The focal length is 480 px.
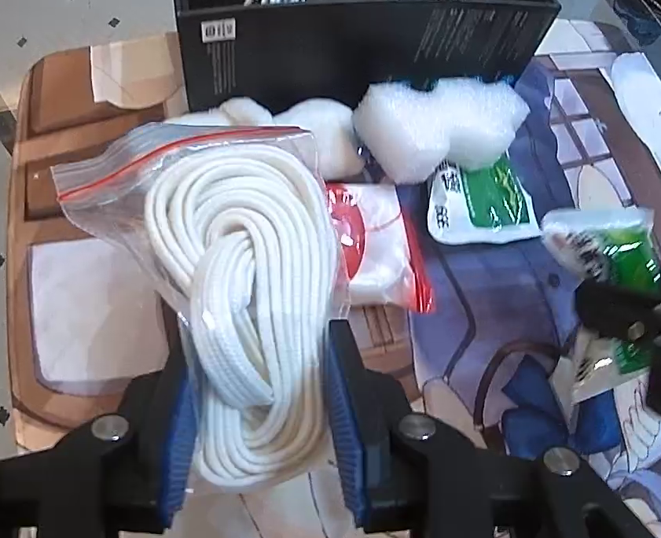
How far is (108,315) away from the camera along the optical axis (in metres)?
0.181

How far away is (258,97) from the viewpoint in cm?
20.2

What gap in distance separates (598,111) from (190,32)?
256 millimetres

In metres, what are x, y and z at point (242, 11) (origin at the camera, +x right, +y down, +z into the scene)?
(-0.030, -0.092, 0.153)

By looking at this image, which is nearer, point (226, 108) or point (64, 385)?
point (64, 385)

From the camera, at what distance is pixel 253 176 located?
4.99 inches

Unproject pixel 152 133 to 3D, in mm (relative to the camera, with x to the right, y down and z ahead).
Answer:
(-51, -38, 128)

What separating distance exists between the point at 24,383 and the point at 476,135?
217mm

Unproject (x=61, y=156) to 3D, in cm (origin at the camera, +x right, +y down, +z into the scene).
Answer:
(-12.7, -5.1, 20.0)

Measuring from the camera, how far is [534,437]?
194mm

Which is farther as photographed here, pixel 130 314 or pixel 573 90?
pixel 573 90

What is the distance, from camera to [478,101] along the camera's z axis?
0.670 ft

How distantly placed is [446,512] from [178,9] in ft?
0.553

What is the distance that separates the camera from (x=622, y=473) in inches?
7.64

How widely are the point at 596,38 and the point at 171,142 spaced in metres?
0.338

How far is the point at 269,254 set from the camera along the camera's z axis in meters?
0.117

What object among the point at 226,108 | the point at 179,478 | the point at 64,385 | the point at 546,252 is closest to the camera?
the point at 179,478

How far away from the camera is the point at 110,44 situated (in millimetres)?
226

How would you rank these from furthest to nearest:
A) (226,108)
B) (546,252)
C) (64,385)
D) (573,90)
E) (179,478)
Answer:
1. (573,90)
2. (546,252)
3. (226,108)
4. (64,385)
5. (179,478)

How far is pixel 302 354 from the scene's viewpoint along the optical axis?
0.115m

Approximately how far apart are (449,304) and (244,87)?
12.9 centimetres

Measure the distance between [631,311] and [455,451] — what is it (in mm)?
96

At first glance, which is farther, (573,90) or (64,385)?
(573,90)
